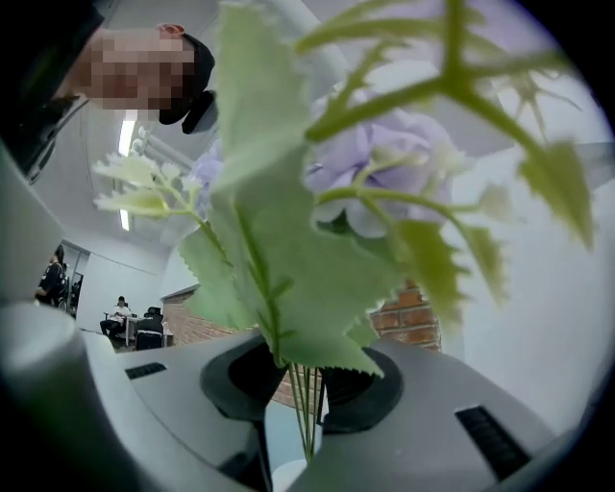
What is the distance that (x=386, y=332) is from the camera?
1.240ft

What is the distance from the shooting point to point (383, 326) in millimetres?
390
